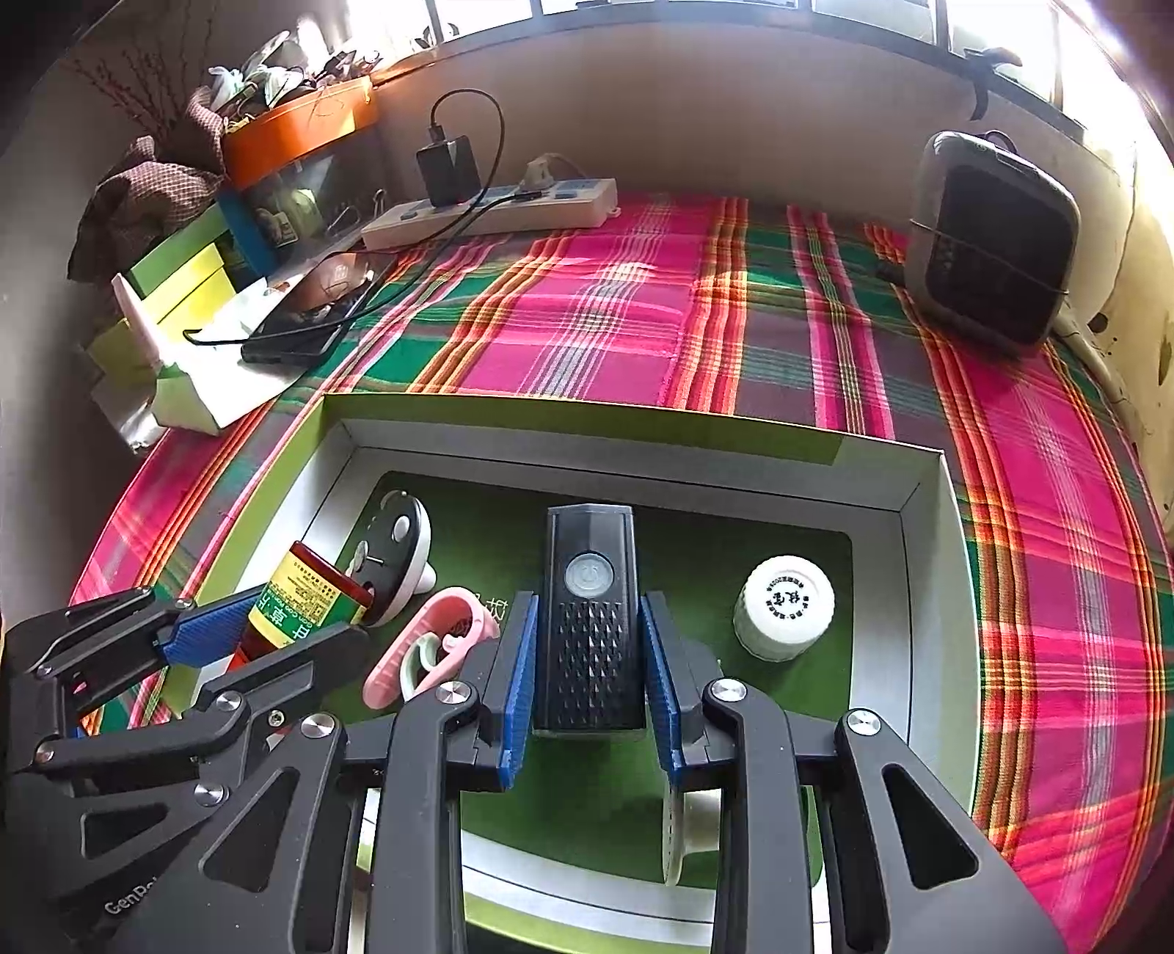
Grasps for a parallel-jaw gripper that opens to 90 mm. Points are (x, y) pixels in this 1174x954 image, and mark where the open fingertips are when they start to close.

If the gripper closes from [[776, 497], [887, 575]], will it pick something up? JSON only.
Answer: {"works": false, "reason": "misses"}

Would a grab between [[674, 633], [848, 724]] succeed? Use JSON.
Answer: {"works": false, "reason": "slips"}

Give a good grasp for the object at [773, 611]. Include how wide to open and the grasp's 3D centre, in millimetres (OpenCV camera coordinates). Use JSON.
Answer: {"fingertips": [[714, 573], [838, 664]], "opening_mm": 48, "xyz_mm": [57, 37, 121]}

